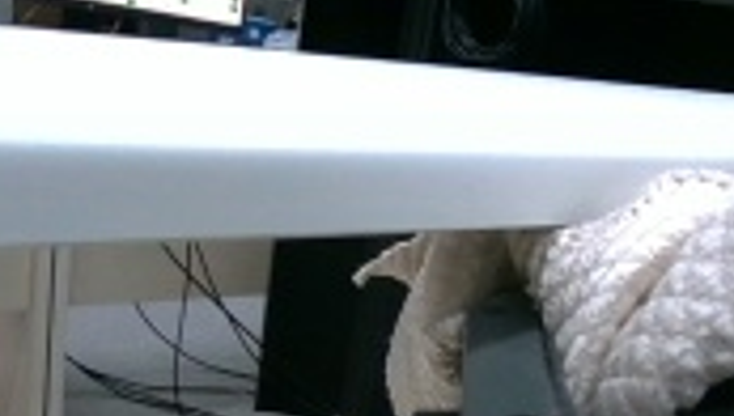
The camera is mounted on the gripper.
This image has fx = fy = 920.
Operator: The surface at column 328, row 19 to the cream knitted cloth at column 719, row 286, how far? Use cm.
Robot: about 146.8 cm
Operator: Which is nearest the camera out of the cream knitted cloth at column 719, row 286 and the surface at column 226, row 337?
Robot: the cream knitted cloth at column 719, row 286
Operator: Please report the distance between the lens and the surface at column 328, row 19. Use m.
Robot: about 1.512 m
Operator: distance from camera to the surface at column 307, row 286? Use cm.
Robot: about 166.1 cm
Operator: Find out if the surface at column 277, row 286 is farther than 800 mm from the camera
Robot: yep
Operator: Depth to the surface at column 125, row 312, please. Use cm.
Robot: about 261.8 cm
